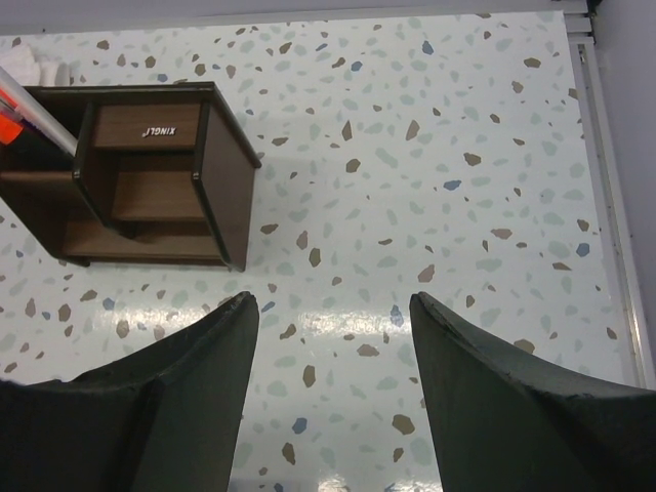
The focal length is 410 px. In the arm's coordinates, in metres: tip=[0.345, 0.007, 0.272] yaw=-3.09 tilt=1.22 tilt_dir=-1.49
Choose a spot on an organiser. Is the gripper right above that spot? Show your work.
Organiser: pixel (156, 190)
Where the gripper would land: (361, 360)
Error right in the picture ≈ -0.178 m
Error up in the picture ≈ 0.142 m
Picture right, in the arm's axes = (cos(yaw), sin(yaw)) = (cos(-3.09), sin(-3.09)) = (-0.999, -0.052)
Picture up, in the arm's axes = (-sin(yaw), cos(yaw)) = (0.052, -0.999)
Move = error right * picture right + error up * picture up = -0.178 * (-0.999, -0.052) + 0.142 * (0.052, -0.999) = (0.185, -0.133) m
New position = tip + move = (0.345, 0.007) + (0.185, -0.133) = (0.530, -0.126) m
Length of the move = sqrt(0.185^2 + (-0.133)^2) = 0.228 m
Lined up (within 0.02 m)? 0.228 >= 0.02, so no
